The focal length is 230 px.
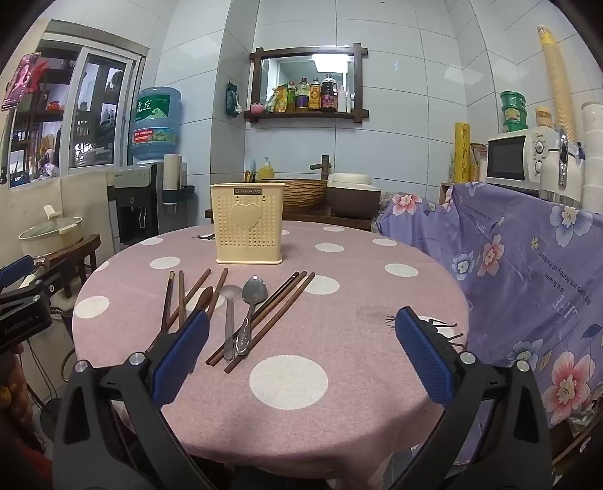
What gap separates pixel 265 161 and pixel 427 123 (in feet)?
3.513

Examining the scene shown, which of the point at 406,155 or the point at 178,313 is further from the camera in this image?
the point at 406,155

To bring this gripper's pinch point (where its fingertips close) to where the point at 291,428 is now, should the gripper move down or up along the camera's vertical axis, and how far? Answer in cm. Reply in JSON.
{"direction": "down", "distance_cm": 10.3}

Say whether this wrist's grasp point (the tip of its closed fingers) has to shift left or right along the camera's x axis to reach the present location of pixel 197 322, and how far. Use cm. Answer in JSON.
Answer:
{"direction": "left", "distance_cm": 4.9}

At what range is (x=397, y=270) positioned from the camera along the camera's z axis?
435 millimetres

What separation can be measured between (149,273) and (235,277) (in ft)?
0.579

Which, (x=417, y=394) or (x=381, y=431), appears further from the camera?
(x=417, y=394)

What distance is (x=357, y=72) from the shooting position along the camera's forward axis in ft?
3.631

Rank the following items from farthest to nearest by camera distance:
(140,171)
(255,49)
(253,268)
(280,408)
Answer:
1. (255,49)
2. (140,171)
3. (253,268)
4. (280,408)

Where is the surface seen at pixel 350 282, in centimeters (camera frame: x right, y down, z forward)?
(8.3, 6.7, 38.5)

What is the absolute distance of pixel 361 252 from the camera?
1.782ft

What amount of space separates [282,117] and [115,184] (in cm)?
105.5

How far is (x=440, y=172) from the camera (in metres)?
1.218

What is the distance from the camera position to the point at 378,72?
3.625ft

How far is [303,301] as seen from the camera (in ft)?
1.067

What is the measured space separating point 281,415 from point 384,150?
1.408 metres

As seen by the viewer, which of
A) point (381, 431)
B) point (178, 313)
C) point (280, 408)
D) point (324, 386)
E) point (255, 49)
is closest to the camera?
point (381, 431)

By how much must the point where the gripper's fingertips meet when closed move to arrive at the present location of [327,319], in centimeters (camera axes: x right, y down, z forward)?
(3.1, 6.0, 15.3)

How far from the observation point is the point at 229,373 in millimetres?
186

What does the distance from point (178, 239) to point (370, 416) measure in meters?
0.618

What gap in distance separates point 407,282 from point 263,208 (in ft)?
0.973

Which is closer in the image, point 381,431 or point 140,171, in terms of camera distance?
point 381,431

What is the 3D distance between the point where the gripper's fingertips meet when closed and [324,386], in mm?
105

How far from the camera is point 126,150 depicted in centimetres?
96.7

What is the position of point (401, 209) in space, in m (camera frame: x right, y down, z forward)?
(0.411, -0.142, 0.895)

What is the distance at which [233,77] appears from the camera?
42.70 inches

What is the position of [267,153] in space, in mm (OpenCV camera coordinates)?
(-219, -572, 1394)
